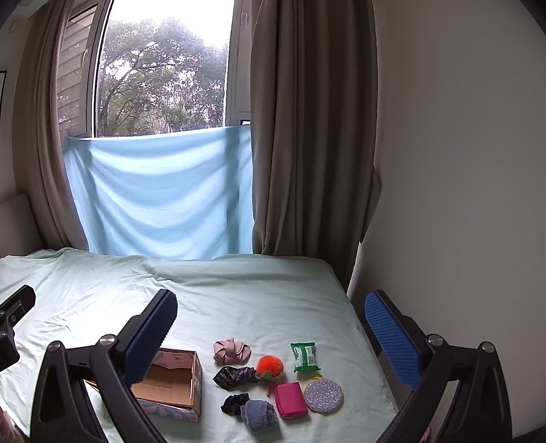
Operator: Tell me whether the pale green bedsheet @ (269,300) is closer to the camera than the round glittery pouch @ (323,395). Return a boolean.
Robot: False
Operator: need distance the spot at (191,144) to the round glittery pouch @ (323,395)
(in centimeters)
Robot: About 114.1 centimetres
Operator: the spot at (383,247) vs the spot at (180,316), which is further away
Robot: The spot at (383,247)
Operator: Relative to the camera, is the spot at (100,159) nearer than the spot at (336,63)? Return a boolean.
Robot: False
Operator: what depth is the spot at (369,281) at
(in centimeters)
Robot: About 92.3 centimetres
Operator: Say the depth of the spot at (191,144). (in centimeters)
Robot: About 101.3 centimetres
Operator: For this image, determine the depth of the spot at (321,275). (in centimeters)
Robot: About 89.1 centimetres
